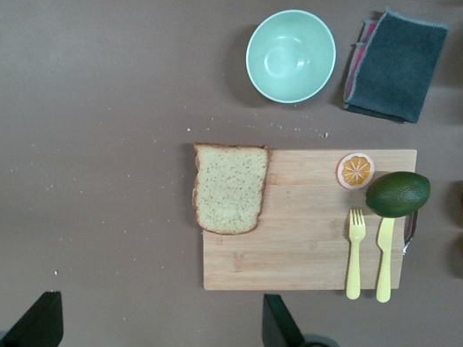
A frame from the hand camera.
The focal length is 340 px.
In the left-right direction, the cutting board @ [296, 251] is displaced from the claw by 19.3 cm to the right.
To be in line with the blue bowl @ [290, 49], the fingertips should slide 16.2 cm to the right.
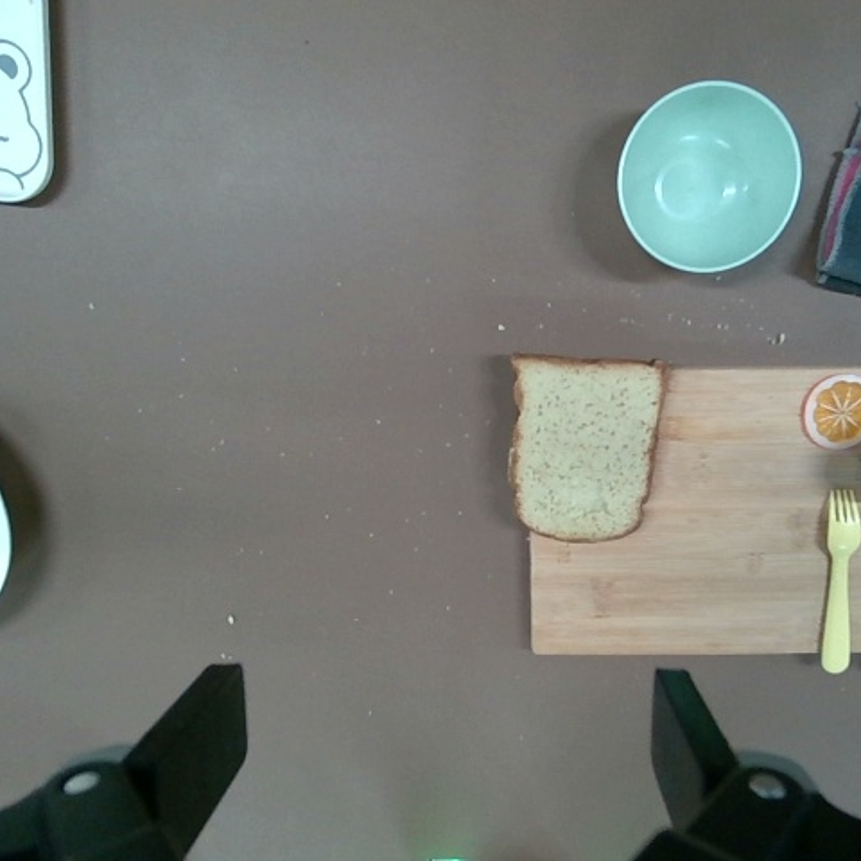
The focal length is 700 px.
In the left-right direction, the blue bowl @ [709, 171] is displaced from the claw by 16.1 cm to the right.
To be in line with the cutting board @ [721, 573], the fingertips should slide 19.3 cm to the right.
